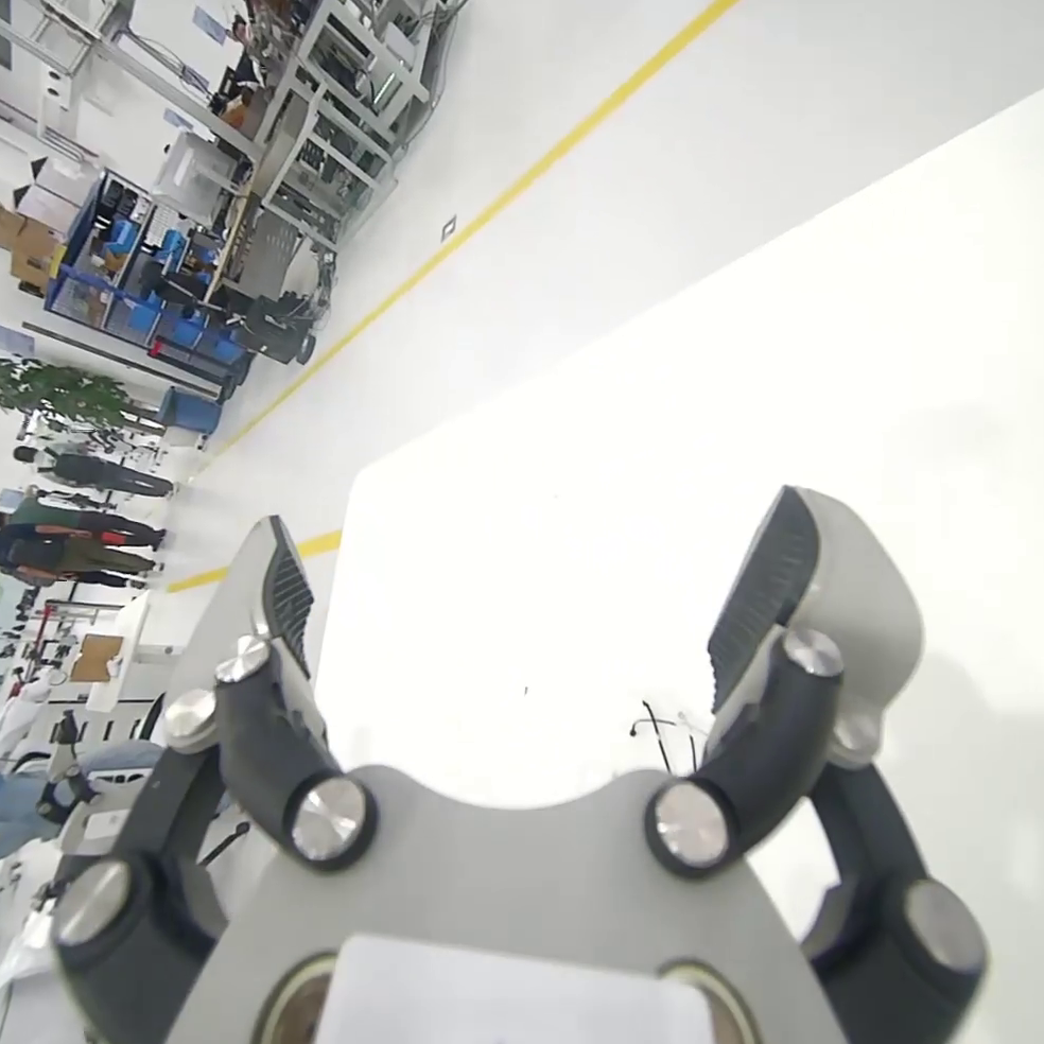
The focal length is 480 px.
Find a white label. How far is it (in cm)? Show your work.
Location: (411, 1010)
Edges: (325, 1008), (708, 1008)
Apparent span = 708 - 325 = 383 px
Physical span: about 3.5 cm
Depth = focal length * physical span / apparent span = 480 * 3.5 / 383 = 4.4 cm
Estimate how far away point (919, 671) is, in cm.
27.8
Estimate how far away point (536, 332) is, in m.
1.801
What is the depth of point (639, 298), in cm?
147.8
